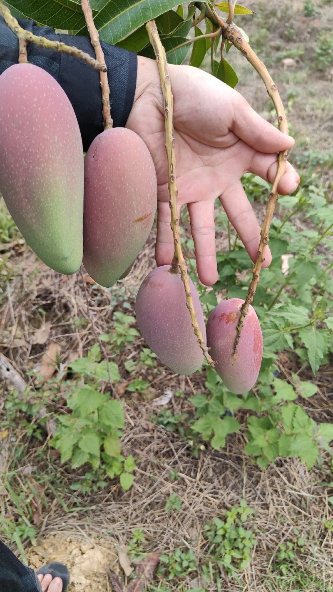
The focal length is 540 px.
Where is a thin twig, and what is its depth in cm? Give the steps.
Location: (282, 158)
Opposite edges: (232, 23), (234, 353)
Size in pixels = sqrt((234 - 232)^2 + (353 - 23)^2) = 330 px
Physical size: about 27.9 cm
Depth = focal length * physical size / size in pixels = 540 * 27.9 / 330 = 45.7 cm
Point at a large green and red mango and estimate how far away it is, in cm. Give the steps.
Location: (116, 203)
Opposite edges: (108, 287), (125, 128)
Size in pixels = sqrt((125 - 108)^2 + (287 - 128)^2) = 160 px
Physical size: about 12.4 cm
Depth = focal length * physical size / size in pixels = 540 * 12.4 / 160 = 41.9 cm
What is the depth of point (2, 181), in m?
0.388
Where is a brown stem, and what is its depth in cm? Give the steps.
Location: (171, 174)
Opposite edges: (152, 20), (209, 363)
Size in pixels = sqrt((209 - 152)^2 + (363 - 20)^2) = 348 px
Physical size: about 26.7 cm
Depth = focal length * physical size / size in pixels = 540 * 26.7 / 348 = 41.4 cm
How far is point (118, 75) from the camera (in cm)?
49.1
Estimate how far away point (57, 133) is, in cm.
38.4
